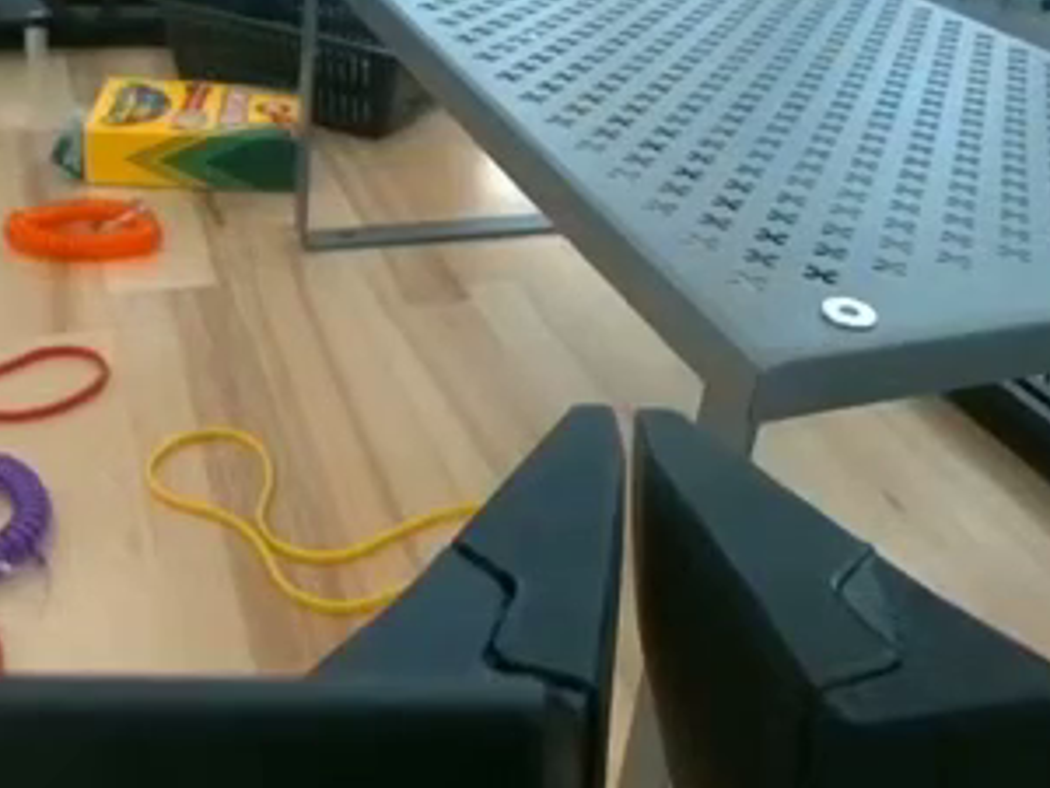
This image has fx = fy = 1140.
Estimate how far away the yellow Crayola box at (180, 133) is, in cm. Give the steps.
Actual span ≈ 9.1 cm
Edges: (85, 129), (291, 138)
Span in pixels = sqrt((291 - 85)^2 + (138 - 129)^2) = 206 px
Distance = focal length * actual span / span in pixels = 1140 * 9.1 / 206 = 50.4 cm
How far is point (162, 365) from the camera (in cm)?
39.6
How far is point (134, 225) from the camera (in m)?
0.48
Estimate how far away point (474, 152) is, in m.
0.61
